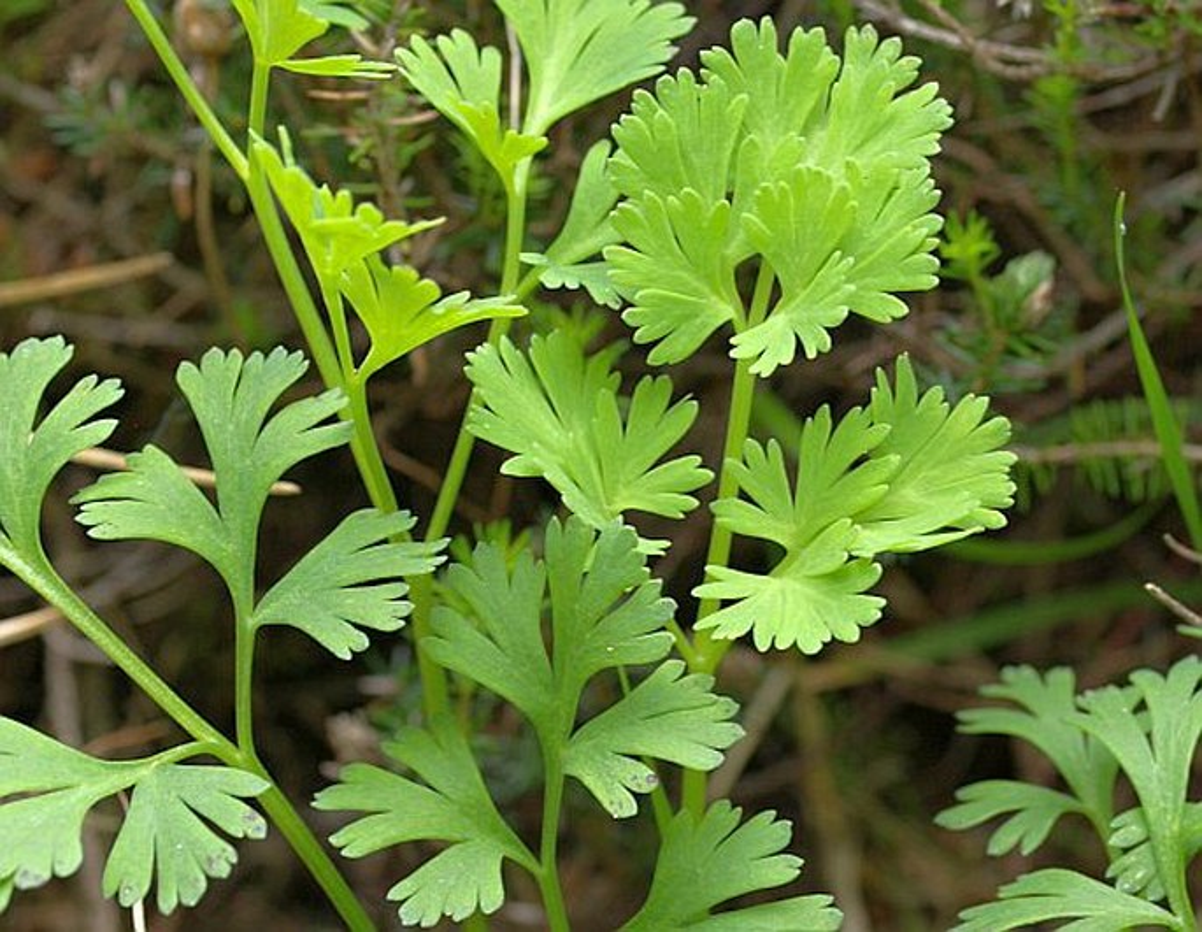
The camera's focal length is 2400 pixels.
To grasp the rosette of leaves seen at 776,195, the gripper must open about 4.0 cm.
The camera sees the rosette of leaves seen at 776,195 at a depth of 24.5 cm.
